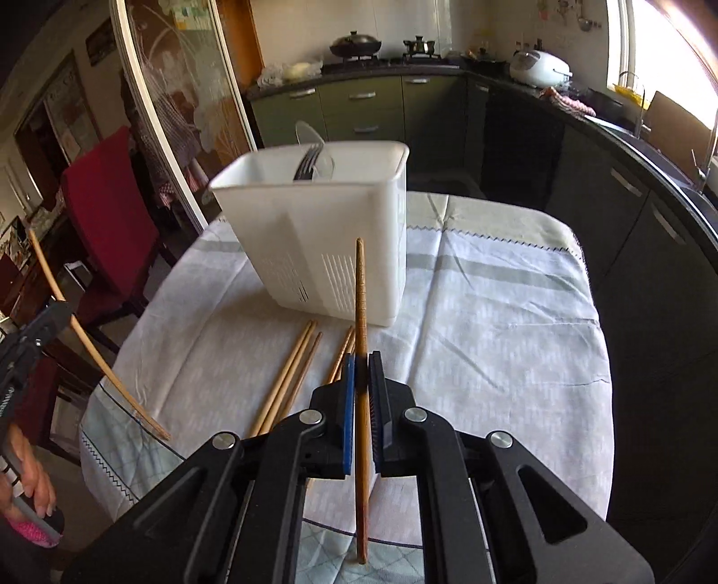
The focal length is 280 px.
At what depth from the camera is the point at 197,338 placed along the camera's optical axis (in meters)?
0.288

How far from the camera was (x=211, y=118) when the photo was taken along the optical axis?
88.2cm

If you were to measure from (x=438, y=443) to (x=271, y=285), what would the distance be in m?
0.234

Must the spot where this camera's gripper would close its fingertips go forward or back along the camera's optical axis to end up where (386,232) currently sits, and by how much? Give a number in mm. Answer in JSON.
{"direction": "forward", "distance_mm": 40}

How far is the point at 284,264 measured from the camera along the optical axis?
23.0cm

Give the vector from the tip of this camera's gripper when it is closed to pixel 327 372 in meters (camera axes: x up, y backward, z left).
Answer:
(-0.033, -0.118, 0.028)

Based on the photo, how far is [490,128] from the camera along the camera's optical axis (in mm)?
1121

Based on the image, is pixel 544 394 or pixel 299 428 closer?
pixel 299 428

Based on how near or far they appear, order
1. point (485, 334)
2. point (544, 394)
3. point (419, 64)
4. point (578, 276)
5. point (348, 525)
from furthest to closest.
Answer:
point (419, 64) → point (578, 276) → point (485, 334) → point (544, 394) → point (348, 525)

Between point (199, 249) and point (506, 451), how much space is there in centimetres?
46.6

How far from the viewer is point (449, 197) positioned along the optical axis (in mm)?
392

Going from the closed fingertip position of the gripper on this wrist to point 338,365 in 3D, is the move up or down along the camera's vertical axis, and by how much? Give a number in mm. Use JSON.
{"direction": "down", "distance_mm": 26}

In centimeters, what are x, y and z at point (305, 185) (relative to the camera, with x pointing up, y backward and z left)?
(6.6, -15.4, 3.0)

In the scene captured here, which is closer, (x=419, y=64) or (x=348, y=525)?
(x=348, y=525)

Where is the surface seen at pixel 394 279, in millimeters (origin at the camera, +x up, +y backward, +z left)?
(13, -210, -29)

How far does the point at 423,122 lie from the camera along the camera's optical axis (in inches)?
55.34

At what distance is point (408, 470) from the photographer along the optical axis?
0.067 m

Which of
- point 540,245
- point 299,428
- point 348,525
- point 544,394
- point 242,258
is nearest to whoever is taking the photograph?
point 299,428

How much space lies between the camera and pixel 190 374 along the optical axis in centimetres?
25.9

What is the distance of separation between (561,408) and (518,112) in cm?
121.0

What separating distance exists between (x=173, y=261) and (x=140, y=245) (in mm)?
277

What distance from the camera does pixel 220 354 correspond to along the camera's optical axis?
0.272 meters

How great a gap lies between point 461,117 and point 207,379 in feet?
5.934

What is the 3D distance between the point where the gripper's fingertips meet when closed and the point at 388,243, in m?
0.088

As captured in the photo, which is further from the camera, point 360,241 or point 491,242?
point 491,242

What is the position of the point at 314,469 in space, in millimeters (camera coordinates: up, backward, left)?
(-46, -63, 11)

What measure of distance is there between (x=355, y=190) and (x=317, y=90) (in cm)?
155.2
